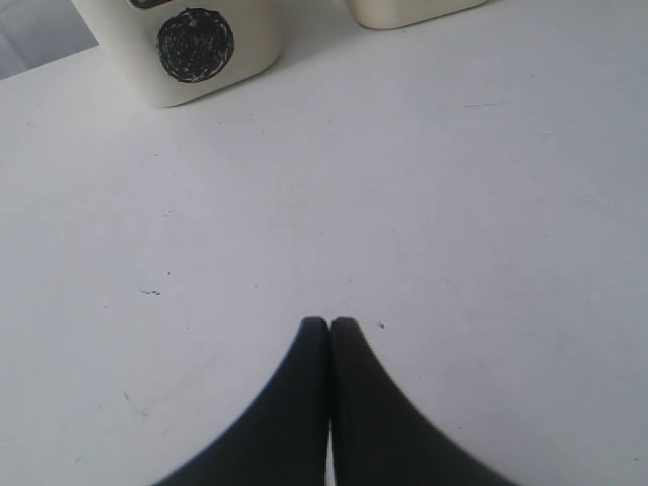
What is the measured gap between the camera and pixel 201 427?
24.7 cm

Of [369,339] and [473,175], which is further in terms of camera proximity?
[473,175]

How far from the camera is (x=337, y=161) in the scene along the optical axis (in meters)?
0.372

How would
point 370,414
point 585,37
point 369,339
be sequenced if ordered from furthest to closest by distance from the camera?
point 585,37, point 369,339, point 370,414

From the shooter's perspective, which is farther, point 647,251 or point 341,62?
point 341,62

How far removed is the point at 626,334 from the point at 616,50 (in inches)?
10.27

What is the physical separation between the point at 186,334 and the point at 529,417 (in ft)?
0.601

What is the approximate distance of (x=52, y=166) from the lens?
45.6cm

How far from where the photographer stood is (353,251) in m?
0.306

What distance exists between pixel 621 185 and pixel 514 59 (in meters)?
0.165

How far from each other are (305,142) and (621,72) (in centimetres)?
24.2

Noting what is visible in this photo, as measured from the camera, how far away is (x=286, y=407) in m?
0.078

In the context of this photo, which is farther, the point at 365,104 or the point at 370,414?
the point at 365,104

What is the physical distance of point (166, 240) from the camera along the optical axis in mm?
351

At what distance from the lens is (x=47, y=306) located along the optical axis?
0.330m

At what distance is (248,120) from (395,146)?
142 mm

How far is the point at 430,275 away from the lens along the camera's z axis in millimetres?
281

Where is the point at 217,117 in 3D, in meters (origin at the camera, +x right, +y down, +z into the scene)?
(-0.096, -0.093, 0.455)

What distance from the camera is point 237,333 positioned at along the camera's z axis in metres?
0.282

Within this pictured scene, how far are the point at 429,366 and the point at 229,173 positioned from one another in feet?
0.725

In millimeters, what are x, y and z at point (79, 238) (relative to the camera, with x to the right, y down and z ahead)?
(-181, 13, 373)

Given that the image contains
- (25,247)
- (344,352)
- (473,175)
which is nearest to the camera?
(344,352)

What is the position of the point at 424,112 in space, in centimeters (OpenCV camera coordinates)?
(8.0, -8.4, 39.2)
